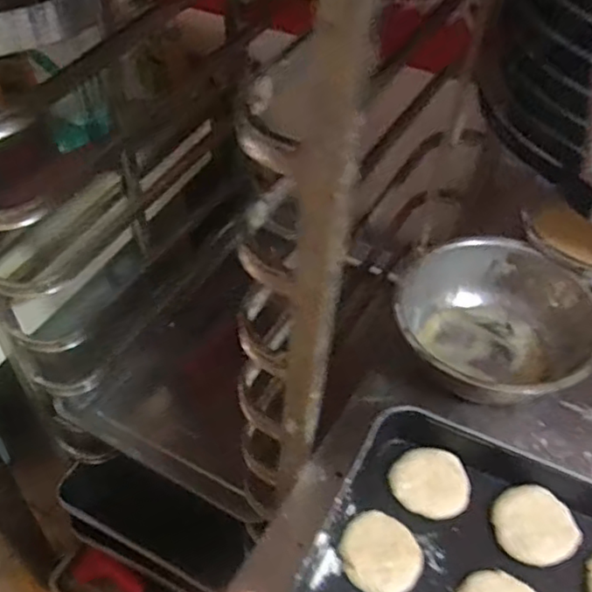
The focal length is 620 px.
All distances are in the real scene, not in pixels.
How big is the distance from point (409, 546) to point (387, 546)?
0.072ft

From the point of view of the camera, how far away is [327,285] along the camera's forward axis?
1.443ft

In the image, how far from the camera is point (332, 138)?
368 mm

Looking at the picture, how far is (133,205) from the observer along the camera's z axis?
3.341 feet

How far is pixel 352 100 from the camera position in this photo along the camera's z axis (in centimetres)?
36.1

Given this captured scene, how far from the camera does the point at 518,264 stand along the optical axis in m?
0.804

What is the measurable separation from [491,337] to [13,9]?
67.7 cm

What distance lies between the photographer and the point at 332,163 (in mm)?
377

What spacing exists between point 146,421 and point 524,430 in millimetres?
597

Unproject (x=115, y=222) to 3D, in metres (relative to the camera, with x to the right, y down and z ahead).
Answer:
(-0.286, -0.108, 1.002)

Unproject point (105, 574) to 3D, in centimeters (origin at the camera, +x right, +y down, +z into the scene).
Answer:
(-37.8, 54.8, 112.2)

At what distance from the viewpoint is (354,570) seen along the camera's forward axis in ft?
1.834

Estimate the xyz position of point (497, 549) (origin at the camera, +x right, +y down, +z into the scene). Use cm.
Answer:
(19.6, 24.9, 59.0)

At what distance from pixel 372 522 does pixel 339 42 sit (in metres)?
0.425

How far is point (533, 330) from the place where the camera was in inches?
31.63

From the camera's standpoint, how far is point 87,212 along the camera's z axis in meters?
0.941
